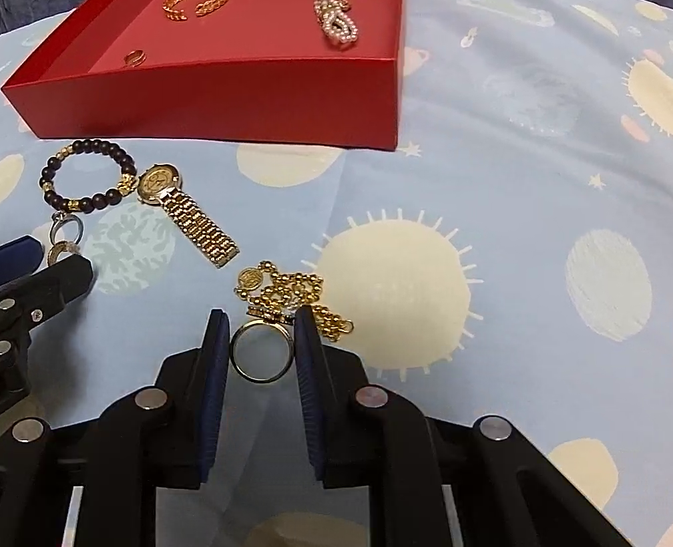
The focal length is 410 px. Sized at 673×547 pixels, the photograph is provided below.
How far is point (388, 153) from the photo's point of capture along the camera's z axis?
182 mm

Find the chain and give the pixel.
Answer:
[293, 291]

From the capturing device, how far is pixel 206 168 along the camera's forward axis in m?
0.187

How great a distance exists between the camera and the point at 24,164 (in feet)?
0.677

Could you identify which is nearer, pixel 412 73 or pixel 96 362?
pixel 96 362

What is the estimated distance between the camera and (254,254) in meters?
0.165

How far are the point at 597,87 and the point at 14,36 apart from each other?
2.002 ft

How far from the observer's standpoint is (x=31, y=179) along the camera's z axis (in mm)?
199

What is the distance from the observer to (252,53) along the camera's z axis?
0.232 meters

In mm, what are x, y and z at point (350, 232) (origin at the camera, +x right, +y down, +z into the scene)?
(6, -16, 166)

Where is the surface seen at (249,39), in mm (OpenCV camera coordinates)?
(-54, -156, 239)

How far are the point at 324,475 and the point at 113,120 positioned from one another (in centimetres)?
20.9

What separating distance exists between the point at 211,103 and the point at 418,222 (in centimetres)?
10.7

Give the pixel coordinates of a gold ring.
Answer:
(261,354)

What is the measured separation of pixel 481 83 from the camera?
0.647 feet

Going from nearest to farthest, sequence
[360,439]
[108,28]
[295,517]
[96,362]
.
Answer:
[360,439], [295,517], [96,362], [108,28]

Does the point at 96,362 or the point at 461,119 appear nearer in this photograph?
the point at 96,362

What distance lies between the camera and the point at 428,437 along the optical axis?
7.1cm

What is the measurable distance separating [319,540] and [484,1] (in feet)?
1.044
